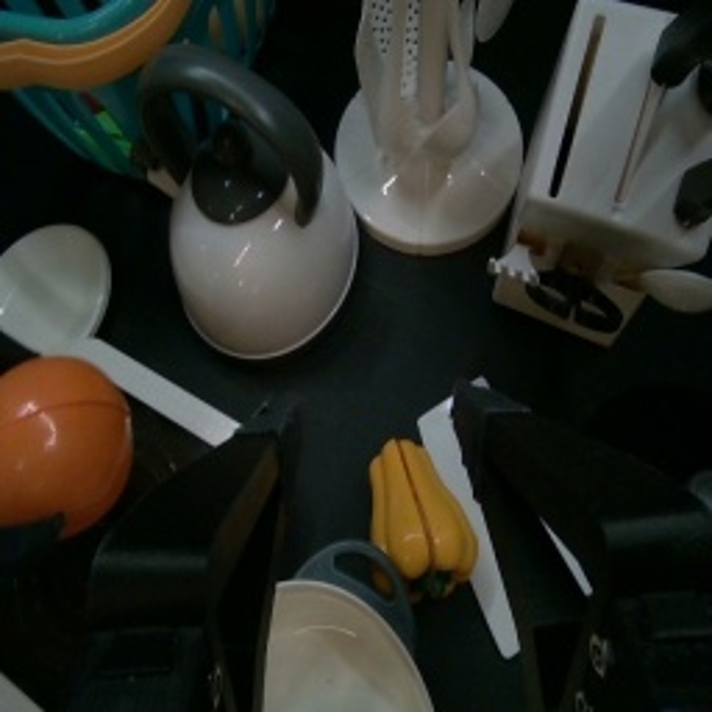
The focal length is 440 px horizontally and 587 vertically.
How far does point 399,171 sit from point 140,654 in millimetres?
266

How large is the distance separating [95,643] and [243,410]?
0.641 ft

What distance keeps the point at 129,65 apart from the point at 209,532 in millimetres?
197

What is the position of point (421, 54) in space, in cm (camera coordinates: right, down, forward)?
(3.7, -13.1, 25.3)

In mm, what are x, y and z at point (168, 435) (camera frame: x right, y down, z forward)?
(-102, 33, 233)

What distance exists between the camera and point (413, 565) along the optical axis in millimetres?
188

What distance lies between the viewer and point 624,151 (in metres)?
0.168

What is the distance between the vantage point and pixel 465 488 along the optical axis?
234 millimetres

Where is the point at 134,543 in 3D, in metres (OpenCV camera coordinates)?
(-0.037, 0.024, 0.073)

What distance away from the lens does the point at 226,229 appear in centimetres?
22.9

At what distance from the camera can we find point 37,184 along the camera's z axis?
0.344 metres

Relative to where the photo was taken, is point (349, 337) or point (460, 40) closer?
point (460, 40)

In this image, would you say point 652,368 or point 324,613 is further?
point 652,368

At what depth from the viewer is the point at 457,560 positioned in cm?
18.9

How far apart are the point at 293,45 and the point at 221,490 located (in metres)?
0.359

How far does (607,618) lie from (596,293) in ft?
0.551

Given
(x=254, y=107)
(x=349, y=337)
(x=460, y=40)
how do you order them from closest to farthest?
(x=254, y=107) < (x=460, y=40) < (x=349, y=337)

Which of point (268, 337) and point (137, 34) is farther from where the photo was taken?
point (268, 337)

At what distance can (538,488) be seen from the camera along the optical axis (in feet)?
0.303

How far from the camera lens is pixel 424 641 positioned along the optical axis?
0.213 meters

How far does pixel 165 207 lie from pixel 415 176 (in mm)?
184

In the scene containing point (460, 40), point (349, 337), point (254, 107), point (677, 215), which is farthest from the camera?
point (349, 337)

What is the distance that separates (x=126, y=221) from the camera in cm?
32.2
